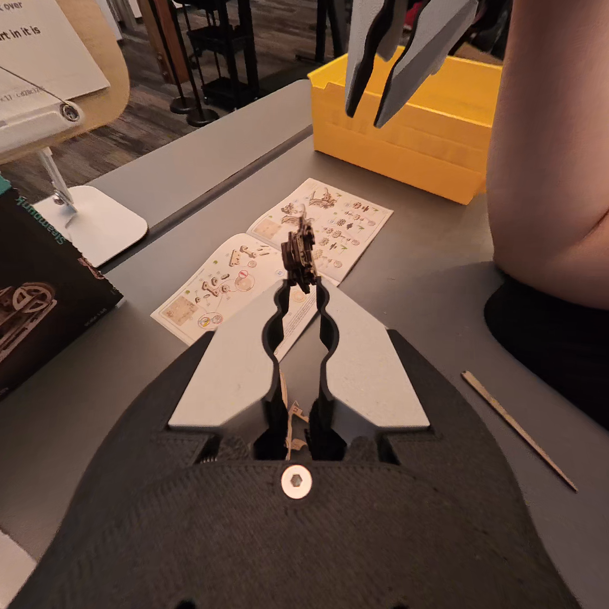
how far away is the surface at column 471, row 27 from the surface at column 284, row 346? Roughly 27.1 centimetres.
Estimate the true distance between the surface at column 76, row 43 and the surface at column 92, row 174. Roughly 187.9 centimetres.
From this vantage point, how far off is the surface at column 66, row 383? Roughly 22.7 centimetres.
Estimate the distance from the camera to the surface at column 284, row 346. Roughly 24.9 centimetres.
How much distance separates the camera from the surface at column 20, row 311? Roughly 19.8 centimetres.
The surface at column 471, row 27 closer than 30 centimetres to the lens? Yes.
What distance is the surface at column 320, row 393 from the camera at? Roughly 7.5 centimetres.
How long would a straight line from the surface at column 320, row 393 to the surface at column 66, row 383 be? Roughly 26.8 centimetres.
